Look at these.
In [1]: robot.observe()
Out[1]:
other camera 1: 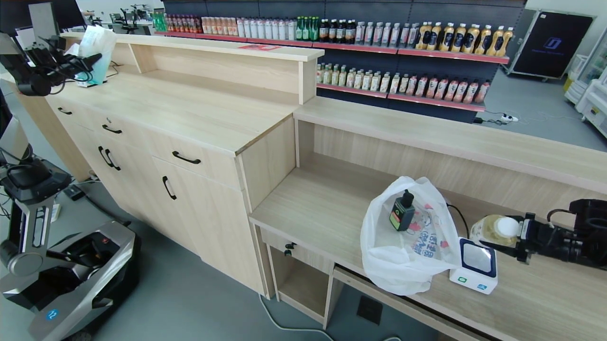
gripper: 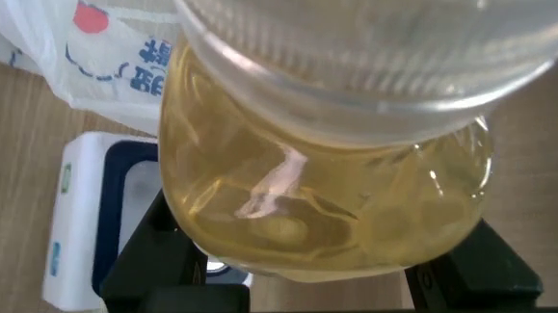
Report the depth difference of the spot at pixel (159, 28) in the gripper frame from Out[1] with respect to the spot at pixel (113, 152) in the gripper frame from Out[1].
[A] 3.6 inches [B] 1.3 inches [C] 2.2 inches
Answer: [A]
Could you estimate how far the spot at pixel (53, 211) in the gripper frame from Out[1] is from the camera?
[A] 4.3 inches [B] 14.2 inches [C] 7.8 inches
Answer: [C]
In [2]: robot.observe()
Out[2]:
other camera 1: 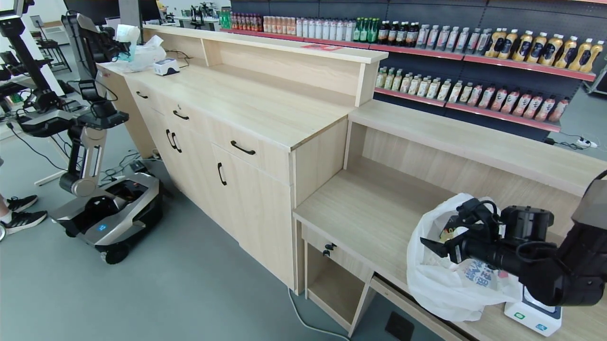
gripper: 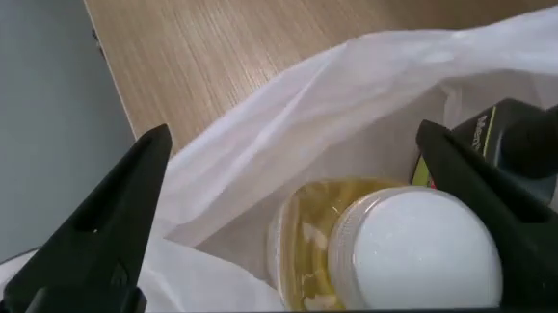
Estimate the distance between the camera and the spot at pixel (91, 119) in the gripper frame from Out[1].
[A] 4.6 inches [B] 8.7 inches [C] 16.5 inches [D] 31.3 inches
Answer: [B]
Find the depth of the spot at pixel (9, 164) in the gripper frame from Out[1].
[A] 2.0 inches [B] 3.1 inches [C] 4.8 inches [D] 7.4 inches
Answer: [D]
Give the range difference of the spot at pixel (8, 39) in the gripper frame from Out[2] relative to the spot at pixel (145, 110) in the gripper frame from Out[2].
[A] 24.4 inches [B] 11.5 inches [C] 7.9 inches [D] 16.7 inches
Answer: [A]
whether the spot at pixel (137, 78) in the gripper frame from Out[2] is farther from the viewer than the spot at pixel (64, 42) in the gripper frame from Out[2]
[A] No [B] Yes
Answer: [A]
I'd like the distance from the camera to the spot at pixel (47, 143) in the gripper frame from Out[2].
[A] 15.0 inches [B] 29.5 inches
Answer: [B]
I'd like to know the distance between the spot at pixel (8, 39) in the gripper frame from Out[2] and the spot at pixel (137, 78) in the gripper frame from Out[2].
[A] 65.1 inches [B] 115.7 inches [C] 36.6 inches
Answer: [C]
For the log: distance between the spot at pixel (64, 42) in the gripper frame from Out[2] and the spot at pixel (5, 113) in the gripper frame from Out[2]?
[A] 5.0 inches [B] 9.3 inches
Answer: [B]
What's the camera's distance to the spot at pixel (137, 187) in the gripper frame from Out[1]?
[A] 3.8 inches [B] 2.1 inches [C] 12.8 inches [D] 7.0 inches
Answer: [D]
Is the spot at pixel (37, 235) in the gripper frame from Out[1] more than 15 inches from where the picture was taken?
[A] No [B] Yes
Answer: [A]
